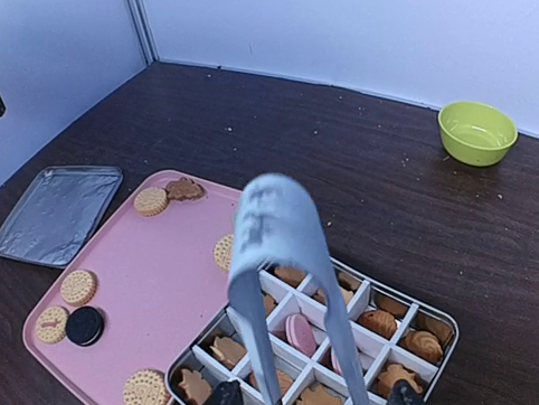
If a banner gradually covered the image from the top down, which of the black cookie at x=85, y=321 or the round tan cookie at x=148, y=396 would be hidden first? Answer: the black cookie
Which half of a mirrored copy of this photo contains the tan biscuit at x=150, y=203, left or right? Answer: right
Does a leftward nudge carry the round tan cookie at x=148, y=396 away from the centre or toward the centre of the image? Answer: away from the centre
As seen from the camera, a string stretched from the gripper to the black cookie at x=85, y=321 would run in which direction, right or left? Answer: left
